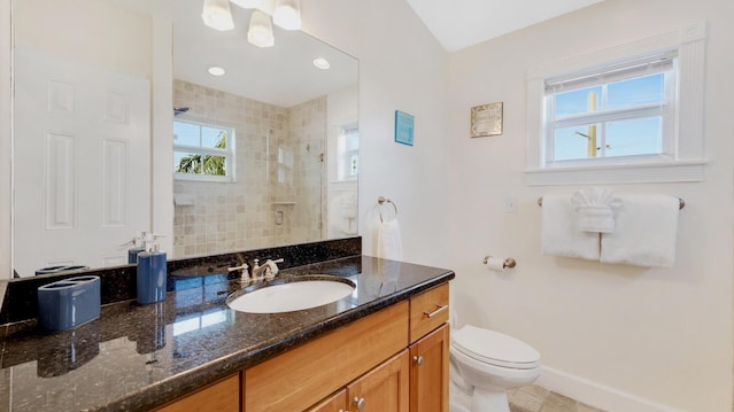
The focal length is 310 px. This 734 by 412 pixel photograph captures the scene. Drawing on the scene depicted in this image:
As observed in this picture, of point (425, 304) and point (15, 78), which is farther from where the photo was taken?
point (425, 304)

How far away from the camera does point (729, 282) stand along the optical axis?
1477mm

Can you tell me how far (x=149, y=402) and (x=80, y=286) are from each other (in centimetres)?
44

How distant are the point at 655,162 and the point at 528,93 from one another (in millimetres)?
782

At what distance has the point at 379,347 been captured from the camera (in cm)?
93

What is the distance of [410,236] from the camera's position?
2023 millimetres

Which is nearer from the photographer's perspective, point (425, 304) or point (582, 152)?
point (425, 304)

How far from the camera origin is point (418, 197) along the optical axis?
6.88 ft

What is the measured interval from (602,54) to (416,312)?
183cm

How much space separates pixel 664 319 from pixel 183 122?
241 centimetres

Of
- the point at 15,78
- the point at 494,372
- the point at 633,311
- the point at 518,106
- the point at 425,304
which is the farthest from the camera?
the point at 518,106

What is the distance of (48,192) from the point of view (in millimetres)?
803

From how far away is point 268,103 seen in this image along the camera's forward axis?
1.30m

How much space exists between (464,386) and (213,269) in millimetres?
1678

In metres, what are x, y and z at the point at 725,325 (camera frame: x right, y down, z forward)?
(1.71, 0.57, 1.49)

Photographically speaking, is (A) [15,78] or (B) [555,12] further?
(B) [555,12]

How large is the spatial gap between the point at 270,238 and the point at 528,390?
6.08 ft

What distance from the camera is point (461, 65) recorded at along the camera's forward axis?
2339mm

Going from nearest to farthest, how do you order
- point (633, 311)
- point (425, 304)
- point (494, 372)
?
point (425, 304), point (494, 372), point (633, 311)

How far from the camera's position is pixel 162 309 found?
83cm

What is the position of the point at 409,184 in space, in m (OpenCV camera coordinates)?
(0.28, -0.14, 2.02)

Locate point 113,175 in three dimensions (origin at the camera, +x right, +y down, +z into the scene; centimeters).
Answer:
(-73, -9, 89)

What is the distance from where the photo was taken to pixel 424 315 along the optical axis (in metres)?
1.14
